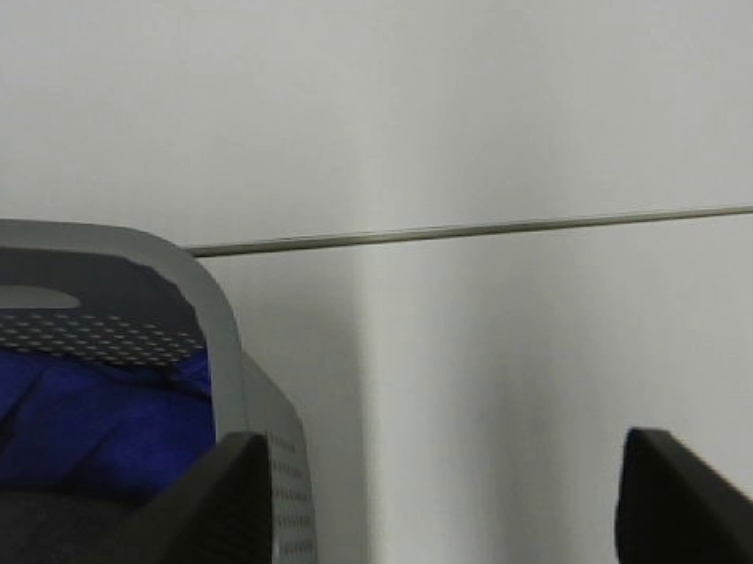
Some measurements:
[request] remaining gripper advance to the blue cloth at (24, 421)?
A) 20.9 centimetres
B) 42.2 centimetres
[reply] A
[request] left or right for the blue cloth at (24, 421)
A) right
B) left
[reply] B
